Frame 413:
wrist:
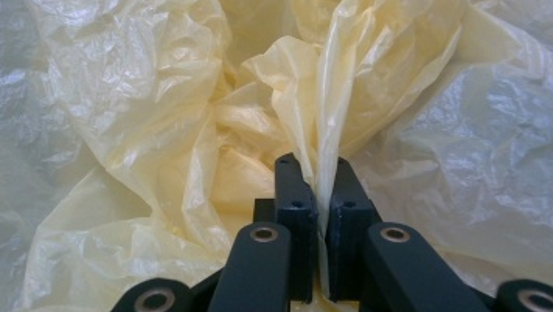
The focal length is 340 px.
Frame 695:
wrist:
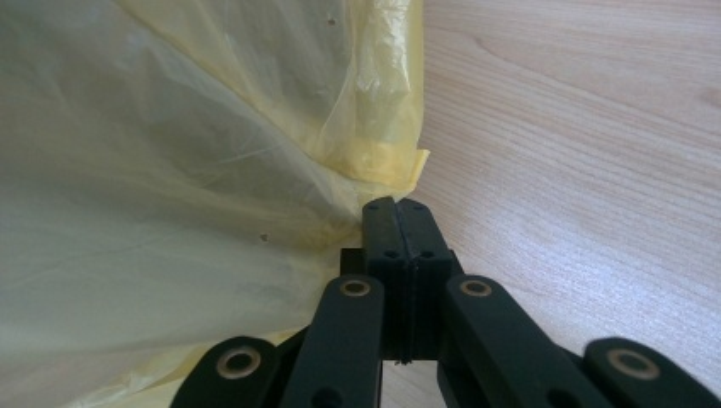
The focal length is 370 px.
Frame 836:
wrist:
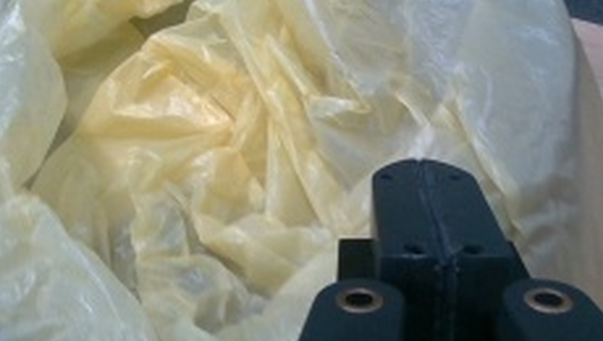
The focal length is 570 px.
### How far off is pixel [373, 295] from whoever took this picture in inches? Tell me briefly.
Roughly 2.9 inches from the viewpoint.

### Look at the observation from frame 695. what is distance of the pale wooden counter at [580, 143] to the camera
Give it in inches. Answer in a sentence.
I'd say 5.8 inches.

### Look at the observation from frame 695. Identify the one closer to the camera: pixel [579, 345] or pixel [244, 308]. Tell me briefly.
Looks like pixel [579, 345].

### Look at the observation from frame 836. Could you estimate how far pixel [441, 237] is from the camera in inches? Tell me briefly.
Approximately 3.3 inches.

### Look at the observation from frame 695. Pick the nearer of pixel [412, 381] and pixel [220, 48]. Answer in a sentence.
Pixel [412, 381] is closest.

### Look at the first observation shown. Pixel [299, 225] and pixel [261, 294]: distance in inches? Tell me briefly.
About 1.1 inches.

